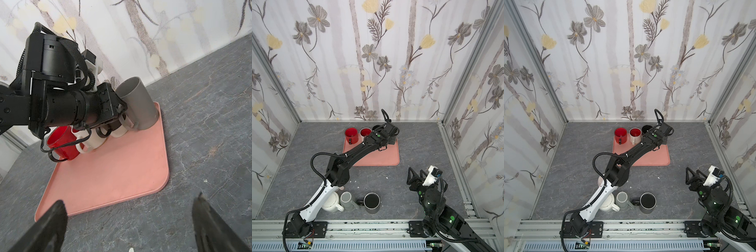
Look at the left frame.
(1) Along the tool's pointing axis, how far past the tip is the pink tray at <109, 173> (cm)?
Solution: 25.8cm
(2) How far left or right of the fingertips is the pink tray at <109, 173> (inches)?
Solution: Left: 1.7in
